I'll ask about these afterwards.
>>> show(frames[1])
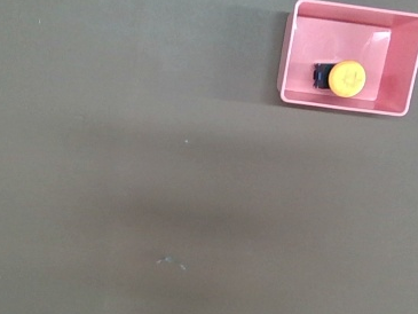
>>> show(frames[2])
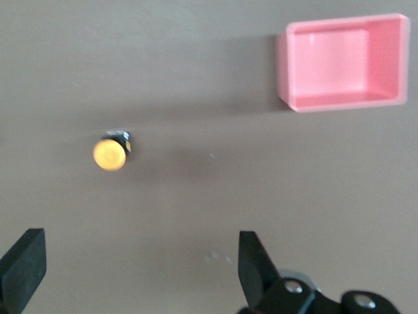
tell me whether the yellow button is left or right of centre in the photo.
left
